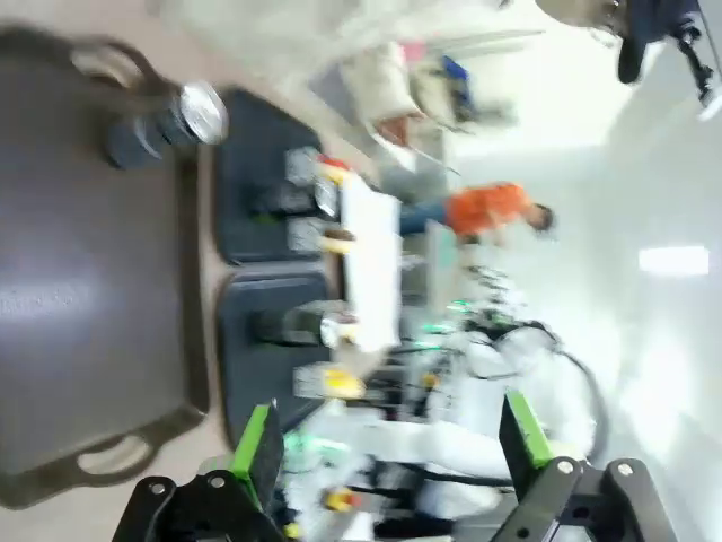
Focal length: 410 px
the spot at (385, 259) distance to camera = 1.04 m
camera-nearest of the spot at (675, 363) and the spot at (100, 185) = The spot at (100, 185)
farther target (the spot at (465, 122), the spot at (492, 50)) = The spot at (465, 122)
